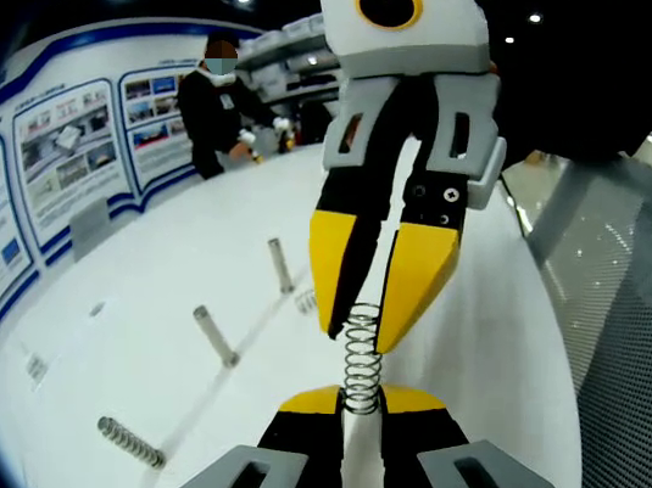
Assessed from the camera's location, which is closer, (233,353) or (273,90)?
(233,353)

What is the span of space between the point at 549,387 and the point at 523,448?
0.052 meters

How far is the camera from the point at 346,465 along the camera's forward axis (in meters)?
0.107

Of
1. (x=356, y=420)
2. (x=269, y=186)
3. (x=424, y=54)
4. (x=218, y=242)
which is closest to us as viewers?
(x=424, y=54)

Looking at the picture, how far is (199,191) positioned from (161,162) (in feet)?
4.777

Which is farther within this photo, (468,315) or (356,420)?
(468,315)

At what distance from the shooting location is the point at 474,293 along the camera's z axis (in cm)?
21.0

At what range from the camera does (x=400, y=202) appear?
44.1cm

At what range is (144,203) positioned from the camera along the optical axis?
179.4 centimetres

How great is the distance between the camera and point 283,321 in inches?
8.90

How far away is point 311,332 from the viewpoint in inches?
8.20

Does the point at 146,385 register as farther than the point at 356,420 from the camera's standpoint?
Yes

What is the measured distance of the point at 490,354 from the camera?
0.491 ft

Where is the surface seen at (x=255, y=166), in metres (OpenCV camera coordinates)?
(-0.348, -0.381, 1.194)

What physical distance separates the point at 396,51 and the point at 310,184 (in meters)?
0.575

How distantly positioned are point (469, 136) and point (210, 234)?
476mm

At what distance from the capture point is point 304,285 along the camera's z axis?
270 mm

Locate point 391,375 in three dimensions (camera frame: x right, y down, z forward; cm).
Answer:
(4.4, 9.1, 15.8)

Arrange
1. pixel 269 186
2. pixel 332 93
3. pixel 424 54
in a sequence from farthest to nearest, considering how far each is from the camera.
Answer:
pixel 332 93 > pixel 269 186 > pixel 424 54

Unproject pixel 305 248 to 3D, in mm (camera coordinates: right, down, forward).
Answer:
(-28, 6, 343)

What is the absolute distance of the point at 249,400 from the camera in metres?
0.156

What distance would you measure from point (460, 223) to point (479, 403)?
12.8 cm

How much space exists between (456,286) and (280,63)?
3915mm
